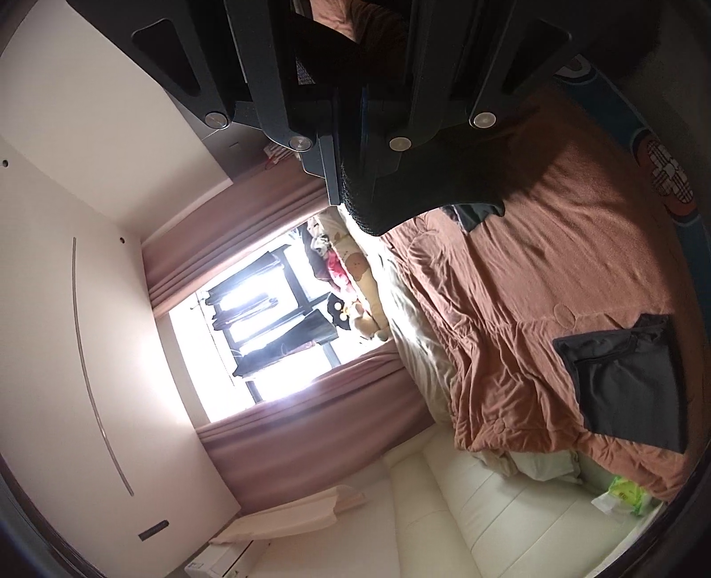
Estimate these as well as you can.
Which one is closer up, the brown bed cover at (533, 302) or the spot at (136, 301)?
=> brown bed cover at (533, 302)
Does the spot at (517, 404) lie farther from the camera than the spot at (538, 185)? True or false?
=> True
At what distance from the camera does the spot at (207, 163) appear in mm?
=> 2026
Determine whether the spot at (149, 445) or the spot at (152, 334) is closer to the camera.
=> spot at (149, 445)
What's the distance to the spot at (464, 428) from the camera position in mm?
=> 796
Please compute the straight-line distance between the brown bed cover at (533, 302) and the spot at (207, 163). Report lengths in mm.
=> 2465
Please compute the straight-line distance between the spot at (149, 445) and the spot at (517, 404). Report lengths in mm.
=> 1950
